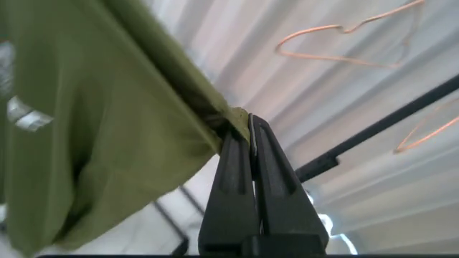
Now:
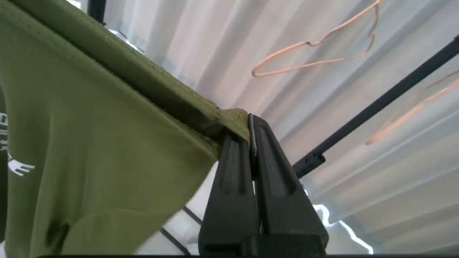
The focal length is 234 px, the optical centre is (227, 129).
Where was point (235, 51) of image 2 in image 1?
[260, 47]
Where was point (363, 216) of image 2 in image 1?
[367, 232]
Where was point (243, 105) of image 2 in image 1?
[261, 102]
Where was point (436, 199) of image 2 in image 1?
[450, 227]
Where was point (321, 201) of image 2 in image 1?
[327, 211]
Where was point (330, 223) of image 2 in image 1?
[332, 235]
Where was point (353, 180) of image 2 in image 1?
[363, 194]
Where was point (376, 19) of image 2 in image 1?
[415, 27]
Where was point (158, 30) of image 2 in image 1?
[186, 17]
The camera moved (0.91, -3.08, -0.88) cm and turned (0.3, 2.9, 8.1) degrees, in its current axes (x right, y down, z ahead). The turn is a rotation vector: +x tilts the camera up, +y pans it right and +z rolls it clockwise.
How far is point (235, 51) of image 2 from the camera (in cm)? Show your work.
Match in image 1: (260, 47)
Lens distortion: small
Corrected for the turn = (260, 47) rotated by (-0.3, -2.9, -8.1) degrees = (236, 46)
Parallax in y = 46 − 51 = -5 px, too small to triangulate
Depth by eye ≈ 129.4 cm
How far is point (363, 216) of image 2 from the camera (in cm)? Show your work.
Match in image 1: (367, 232)
Lens distortion: small
Corrected for the turn = (367, 232) rotated by (-0.3, -2.9, -8.1) degrees = (364, 211)
Parallax in y = 211 − 216 = -5 px, too small to triangulate
Depth by eye ≈ 148.2 cm
